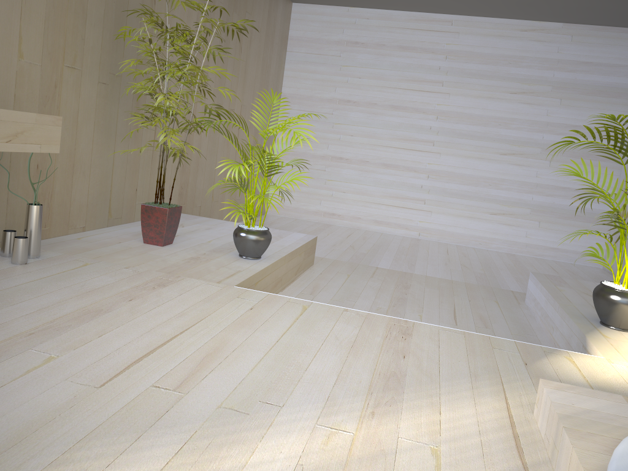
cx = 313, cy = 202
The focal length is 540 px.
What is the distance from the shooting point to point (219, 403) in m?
1.61

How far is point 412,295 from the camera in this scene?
4284 mm

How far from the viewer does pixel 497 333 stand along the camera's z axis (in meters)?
3.56

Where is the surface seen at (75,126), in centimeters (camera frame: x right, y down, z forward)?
(-155, -50, 352)

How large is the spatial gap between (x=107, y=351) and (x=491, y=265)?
5.01m

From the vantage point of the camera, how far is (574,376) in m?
2.22

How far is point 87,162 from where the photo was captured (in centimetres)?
370

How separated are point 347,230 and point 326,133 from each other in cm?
141

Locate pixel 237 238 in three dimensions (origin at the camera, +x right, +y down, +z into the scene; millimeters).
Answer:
(-501, 230, 3537)

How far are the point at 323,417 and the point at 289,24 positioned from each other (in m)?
6.80

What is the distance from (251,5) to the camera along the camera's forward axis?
20.2 ft

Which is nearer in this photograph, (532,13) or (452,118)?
(532,13)

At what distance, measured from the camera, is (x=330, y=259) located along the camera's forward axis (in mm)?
5278

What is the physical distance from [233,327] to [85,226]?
78.6 inches

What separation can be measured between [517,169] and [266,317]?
220 inches

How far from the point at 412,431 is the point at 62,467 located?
937 mm

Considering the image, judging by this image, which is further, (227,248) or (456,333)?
(227,248)

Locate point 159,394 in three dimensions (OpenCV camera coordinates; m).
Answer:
(-0.46, 0.57, 1.62)

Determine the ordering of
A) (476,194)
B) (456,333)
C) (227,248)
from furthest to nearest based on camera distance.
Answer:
1. (476,194)
2. (227,248)
3. (456,333)

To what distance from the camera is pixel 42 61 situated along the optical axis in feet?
10.3

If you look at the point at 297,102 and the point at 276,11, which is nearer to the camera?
the point at 276,11

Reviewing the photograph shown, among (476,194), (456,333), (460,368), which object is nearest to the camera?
(460,368)

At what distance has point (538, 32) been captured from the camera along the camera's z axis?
22.8 feet
